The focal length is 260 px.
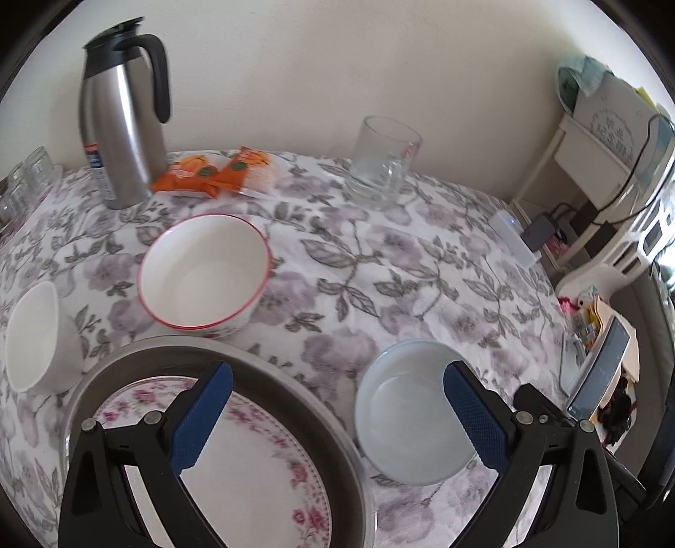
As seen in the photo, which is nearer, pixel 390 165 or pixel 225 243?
pixel 225 243

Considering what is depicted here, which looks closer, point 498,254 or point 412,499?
point 412,499

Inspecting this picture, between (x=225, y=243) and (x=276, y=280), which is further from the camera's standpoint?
(x=276, y=280)

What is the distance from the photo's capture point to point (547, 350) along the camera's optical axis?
285 millimetres

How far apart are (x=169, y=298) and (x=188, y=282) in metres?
0.03

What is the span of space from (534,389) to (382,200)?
291mm

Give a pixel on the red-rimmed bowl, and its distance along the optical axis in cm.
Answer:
(205,272), 24.5 cm

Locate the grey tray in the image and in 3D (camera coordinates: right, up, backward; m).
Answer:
(295, 388), at (-0.026, -0.062, -0.155)

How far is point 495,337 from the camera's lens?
0.868 ft

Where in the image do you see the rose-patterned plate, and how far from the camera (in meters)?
[262, 468], 0.143 meters

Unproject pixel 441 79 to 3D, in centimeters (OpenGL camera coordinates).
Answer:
(18.5, 37.0, -31.2)

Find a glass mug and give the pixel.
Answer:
(382, 158)

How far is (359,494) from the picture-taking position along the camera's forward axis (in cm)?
12.3

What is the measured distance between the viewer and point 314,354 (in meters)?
0.23

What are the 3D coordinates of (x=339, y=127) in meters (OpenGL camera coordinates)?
(0.006, 0.292, -0.398)

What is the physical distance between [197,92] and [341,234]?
0.36m

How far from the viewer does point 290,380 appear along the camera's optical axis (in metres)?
0.16

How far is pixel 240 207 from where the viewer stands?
0.30 metres

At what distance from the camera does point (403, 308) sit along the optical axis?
0.27 metres

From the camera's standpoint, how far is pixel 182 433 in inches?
2.43

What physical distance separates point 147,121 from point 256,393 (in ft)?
1.17

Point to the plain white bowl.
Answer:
(32, 337)

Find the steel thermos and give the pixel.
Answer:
[120, 114]
